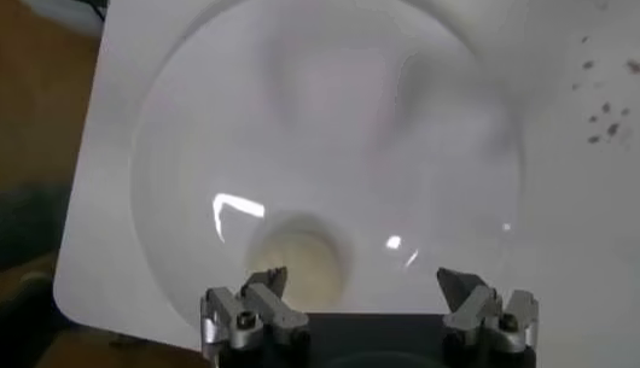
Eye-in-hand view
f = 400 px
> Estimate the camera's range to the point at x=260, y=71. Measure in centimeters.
32.4 cm
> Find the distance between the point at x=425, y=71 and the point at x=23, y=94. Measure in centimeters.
119.7 cm
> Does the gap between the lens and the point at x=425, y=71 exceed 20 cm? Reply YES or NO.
YES
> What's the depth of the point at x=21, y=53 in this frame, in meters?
1.096 m
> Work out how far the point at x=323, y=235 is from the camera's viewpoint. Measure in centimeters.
34.7 cm
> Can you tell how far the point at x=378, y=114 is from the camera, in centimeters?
33.1 cm
